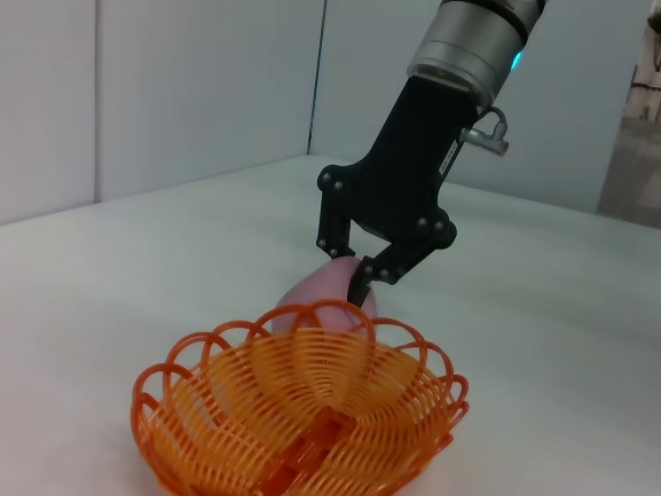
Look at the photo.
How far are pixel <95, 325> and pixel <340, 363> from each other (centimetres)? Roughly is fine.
approx. 14 centimetres
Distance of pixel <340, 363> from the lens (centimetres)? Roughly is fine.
approx. 35 centimetres
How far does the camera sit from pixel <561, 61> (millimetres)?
approx. 746 millimetres
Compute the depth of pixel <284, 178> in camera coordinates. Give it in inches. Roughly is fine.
approx. 30 inches
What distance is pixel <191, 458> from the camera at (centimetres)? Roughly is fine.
approx. 29 centimetres
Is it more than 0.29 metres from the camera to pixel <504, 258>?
yes
